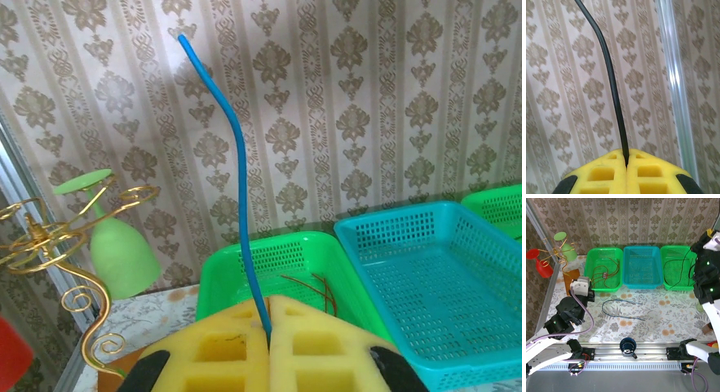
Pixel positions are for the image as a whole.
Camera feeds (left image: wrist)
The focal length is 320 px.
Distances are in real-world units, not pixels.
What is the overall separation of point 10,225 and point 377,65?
2.385 feet

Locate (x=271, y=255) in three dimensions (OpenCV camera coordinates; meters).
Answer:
(0.015, 0.121, 0.659)

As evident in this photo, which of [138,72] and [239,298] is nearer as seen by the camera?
[138,72]

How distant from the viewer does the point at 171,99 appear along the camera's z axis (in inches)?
22.53

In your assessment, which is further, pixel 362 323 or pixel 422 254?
pixel 422 254

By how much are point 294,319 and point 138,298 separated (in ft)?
2.370

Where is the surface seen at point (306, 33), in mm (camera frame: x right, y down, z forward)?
(75, -285, 551)

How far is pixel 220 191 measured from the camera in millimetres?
655

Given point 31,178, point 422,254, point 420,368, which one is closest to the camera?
point 420,368

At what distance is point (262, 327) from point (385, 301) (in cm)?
57.5

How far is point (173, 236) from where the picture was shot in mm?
685

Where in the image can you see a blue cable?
(242,204)

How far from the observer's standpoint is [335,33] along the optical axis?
0.556m

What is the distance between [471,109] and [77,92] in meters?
0.752

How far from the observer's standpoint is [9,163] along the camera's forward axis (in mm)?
553

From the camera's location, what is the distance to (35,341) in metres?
0.569

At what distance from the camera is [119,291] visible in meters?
0.435

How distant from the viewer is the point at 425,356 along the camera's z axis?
470 millimetres
